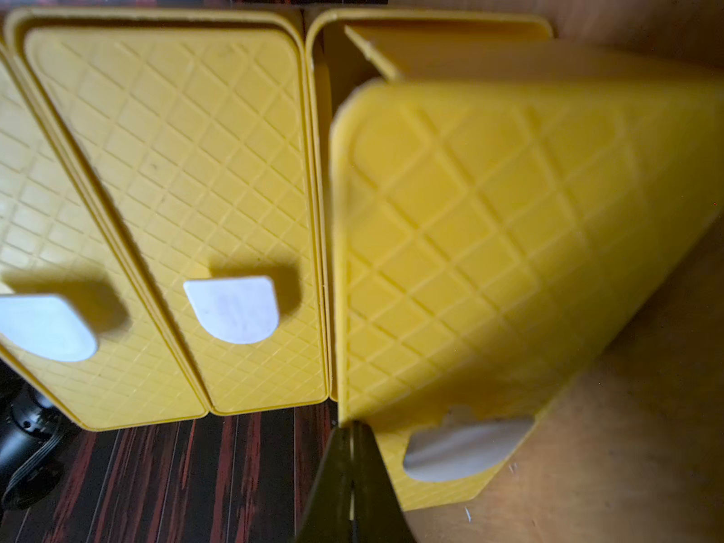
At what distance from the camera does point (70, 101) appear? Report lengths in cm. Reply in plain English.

The depth of point (70, 101) is 7.7 cm.

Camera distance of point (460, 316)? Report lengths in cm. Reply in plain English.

Point (460, 316) has a depth from the camera of 7.1 cm.

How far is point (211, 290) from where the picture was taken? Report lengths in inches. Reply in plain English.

In camera coordinates, point (211, 290) has a depth of 4.5 in.

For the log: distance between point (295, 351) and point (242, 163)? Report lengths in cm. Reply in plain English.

distance from point (295, 351) to point (242, 163) is roughly 9.4 cm

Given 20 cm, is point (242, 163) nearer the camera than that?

Yes.

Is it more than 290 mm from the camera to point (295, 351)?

No.

